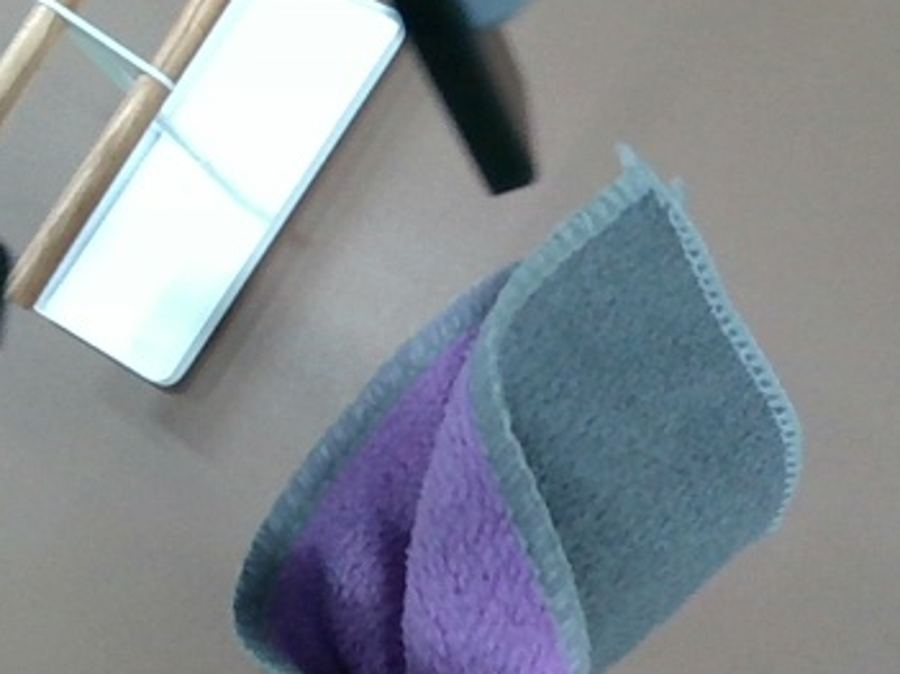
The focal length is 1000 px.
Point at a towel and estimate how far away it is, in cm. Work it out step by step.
Pixel: (578, 444)
Endpoints: (283, 496), (617, 659)
Size in the image = √((617 − 283)² + (659 − 496)²) = 372 px
Actual size ≈ 5.8 cm
Depth = focal length × actual size / size in the image = 1000 × 5.8 / 372 = 15.6 cm
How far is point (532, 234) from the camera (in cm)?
49.4
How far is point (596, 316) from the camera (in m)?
0.146
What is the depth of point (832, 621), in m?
0.424
